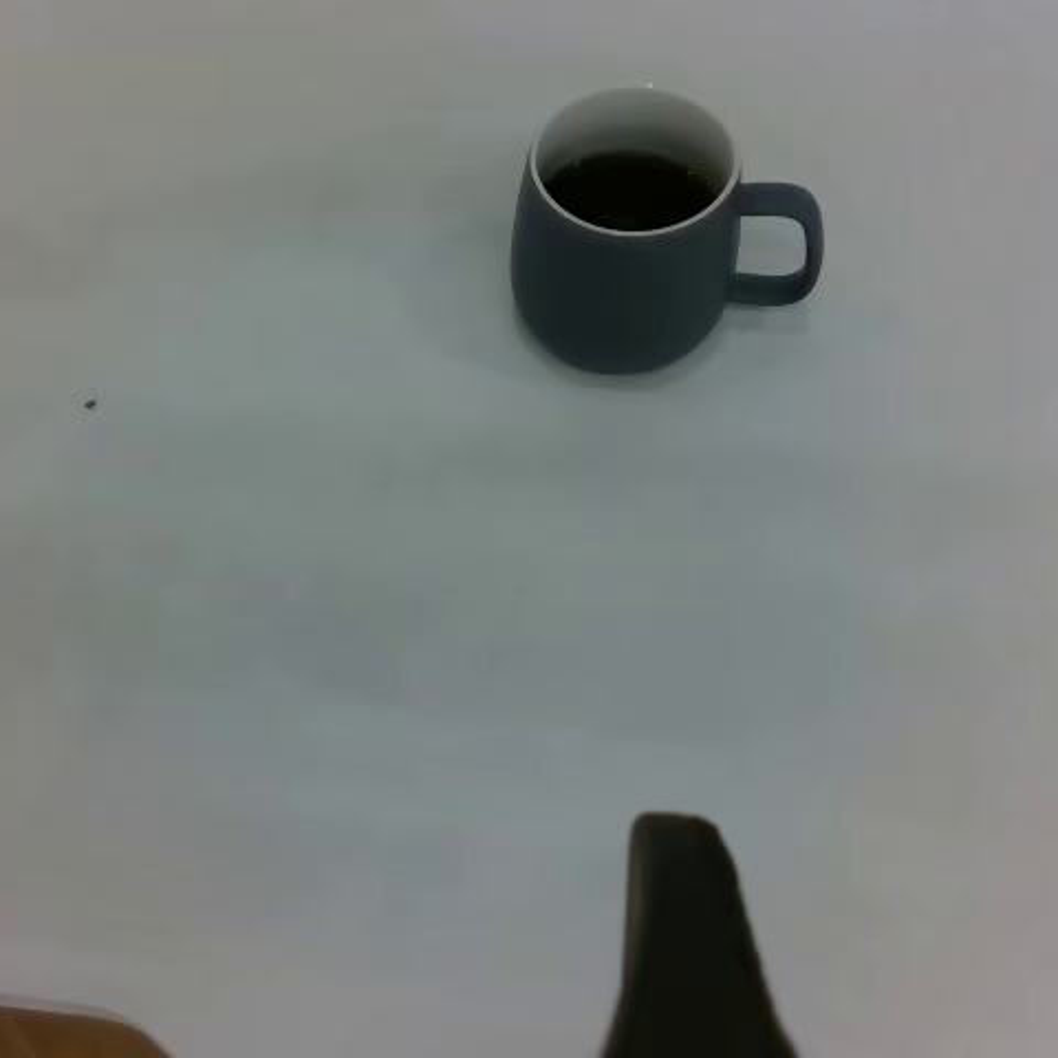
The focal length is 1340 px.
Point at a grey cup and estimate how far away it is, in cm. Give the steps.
Location: (629, 252)
Endpoints: (588, 98), (705, 336)
Span in pixels = √((705 − 588)² + (336 − 98)²) = 265 px
Physical span ≈ 10.9 cm
Depth = focal length × physical span / span in pixels = 1340 × 10.9 / 265 = 55.1 cm
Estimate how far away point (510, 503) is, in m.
0.553
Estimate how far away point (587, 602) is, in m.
0.530
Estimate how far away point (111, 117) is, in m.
0.668
